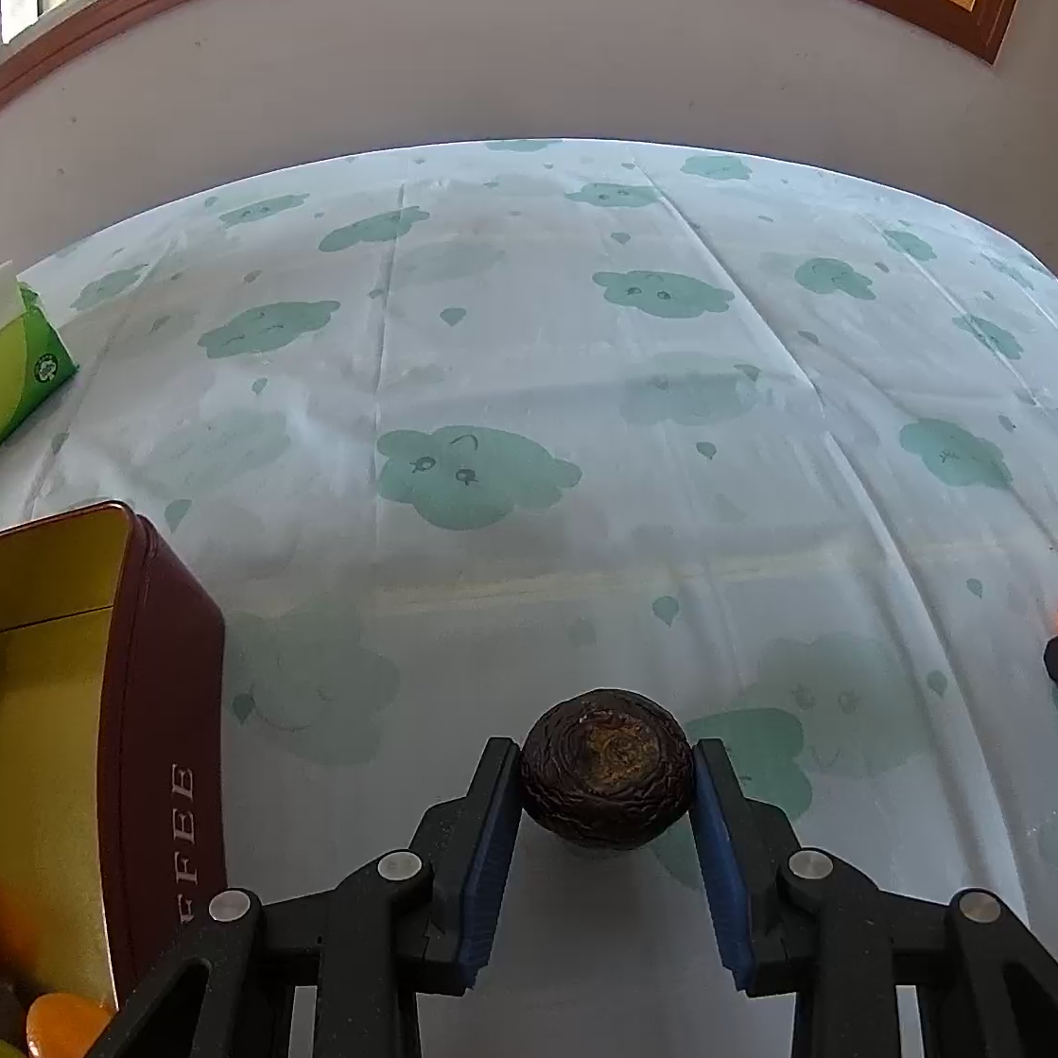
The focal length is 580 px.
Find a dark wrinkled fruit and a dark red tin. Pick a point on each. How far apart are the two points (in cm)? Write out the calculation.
Dark wrinkled fruit: pixel (607, 778), depth ~ 10.3 cm
Dark red tin: pixel (138, 719), depth ~ 9.1 cm
Offset across the image ~ 9.8 cm
Depth offset = 10.3 - 9.1 = 1.2 cm
Straight-line distance = sqrt(offset across the image**2 + depth offset**2) = sqrt(9.8**2 + 1.2**2) = 9.9 cm
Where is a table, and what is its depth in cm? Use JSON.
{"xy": [610, 341], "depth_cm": 22.3}
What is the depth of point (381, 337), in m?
0.212
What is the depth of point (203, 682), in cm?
12.5
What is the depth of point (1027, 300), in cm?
35.4
